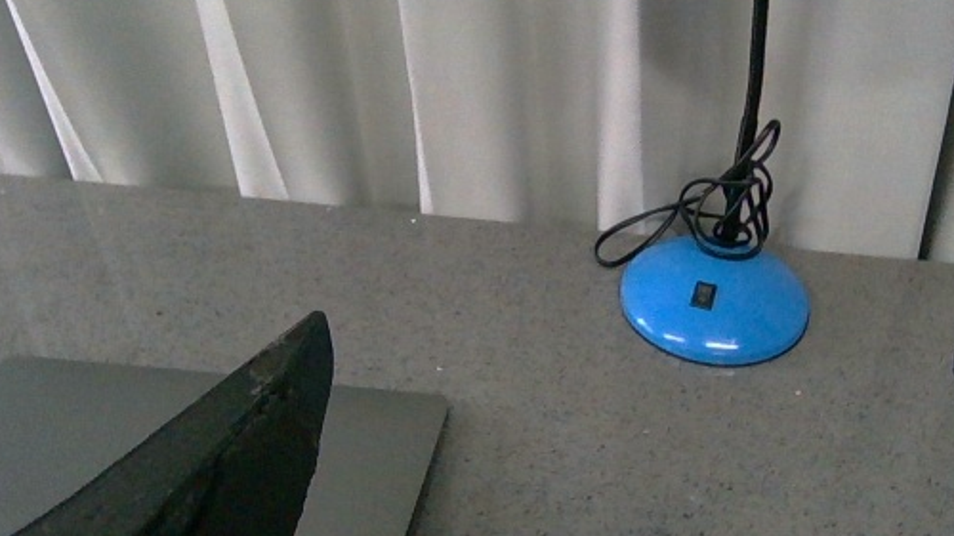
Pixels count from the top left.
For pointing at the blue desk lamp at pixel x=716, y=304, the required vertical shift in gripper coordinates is down.
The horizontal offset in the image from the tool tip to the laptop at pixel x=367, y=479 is 4.7 inches to the left.
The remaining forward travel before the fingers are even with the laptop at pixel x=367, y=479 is 7.8 inches.
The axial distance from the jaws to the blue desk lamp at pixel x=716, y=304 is 13.0 inches.
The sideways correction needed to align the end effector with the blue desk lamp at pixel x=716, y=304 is 3.7 inches to the right.
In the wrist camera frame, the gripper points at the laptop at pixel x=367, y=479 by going down.
